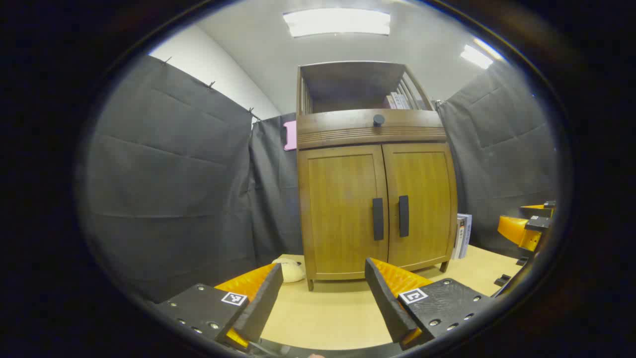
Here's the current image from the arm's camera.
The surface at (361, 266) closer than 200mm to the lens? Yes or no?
no
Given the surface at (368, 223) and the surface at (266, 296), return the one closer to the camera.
surface at (266, 296)
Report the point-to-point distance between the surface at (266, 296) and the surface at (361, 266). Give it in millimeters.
306
